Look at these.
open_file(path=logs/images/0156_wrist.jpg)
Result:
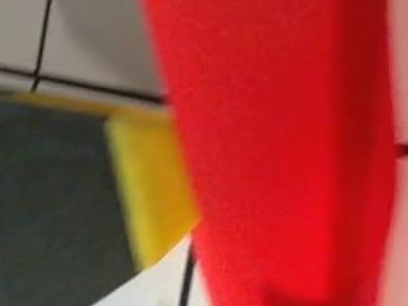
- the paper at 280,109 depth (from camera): 147 mm
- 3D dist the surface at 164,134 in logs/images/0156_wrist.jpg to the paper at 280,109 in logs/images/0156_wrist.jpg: 29 mm
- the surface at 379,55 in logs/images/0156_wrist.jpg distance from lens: 167 mm
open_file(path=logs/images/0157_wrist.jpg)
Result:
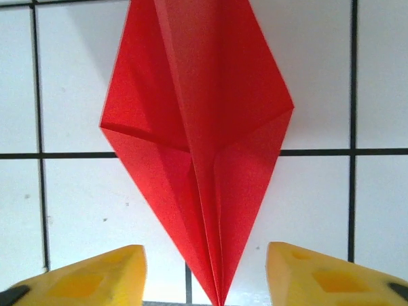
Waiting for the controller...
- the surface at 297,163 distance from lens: 162 mm
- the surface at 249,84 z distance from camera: 142 mm
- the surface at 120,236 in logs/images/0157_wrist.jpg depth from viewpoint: 175 mm
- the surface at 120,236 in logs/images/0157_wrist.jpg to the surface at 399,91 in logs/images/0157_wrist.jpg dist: 191 mm
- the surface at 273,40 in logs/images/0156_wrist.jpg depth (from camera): 144 mm
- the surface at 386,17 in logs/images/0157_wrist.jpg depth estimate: 154 mm
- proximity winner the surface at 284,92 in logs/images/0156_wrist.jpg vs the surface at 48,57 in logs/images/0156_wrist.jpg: the surface at 284,92 in logs/images/0156_wrist.jpg
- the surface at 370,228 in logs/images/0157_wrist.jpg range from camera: 159 mm
